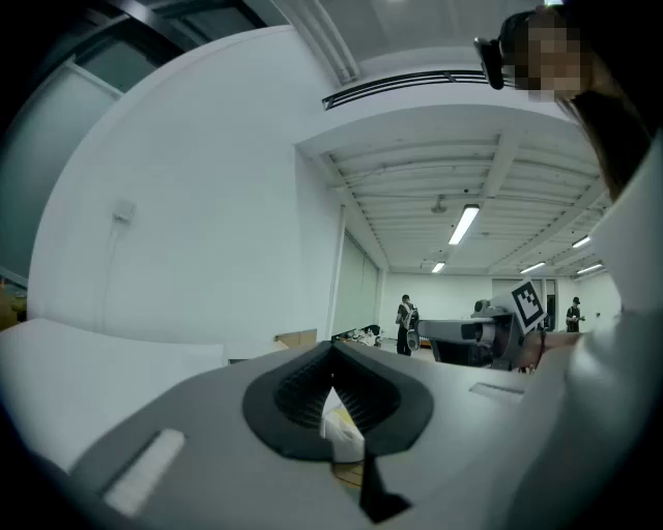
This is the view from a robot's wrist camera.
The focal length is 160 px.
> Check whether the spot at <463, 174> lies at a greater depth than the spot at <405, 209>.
Nope
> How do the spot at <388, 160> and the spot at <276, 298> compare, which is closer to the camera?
The spot at <276, 298>
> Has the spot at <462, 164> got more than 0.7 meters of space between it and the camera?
Yep
